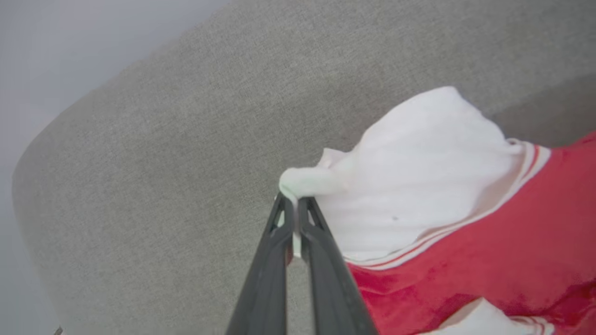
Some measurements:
Give me the range from the camera to the spot at pixel (450, 13). (in centimetres) Just the number.
20.3

Say the depth of the spot at pixel (383, 16). (in centimetres) Just the number.
20.6

If I'm looking through this camera, how far away is the spot at pixel (503, 22) in centimetres? Just the number.
19.8

Quick one: depth of the spot at pixel (60, 267) in centimetres? Just the number.
21.4

Tell me the distance between the spot at pixel (224, 35) and the spot at pixel (141, 279). (in centimetres) Just the number.
24.0

I'm wondering how far the spot at pixel (383, 16) is from the spot at pixel (531, 127). (in centimetres) Just the number.
16.1

How far would I have to move to get from the spot at pixel (60, 267) to the spot at pixel (503, 22) in a straight line in centimetres? Just the number.
48.6

How far is the spot at pixel (141, 279) from where the picture was taken in centimetres? Just the number.
20.1

